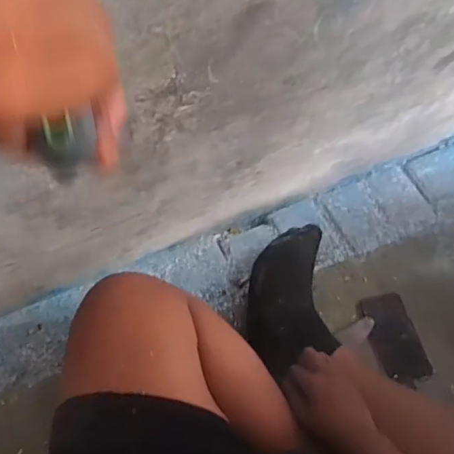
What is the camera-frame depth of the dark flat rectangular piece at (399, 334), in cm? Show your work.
Edges: (371, 297), (413, 386)
Physical span parallel to the image plane ≈ 17.4 cm
Span in pixels = sqrt((413 - 371)^2 + (386 - 297)^2) = 98 px
Focal length ≈ 470 px
Depth = focal length * physical span / span in pixels = 470 * 17.4 / 98 = 83.4 cm
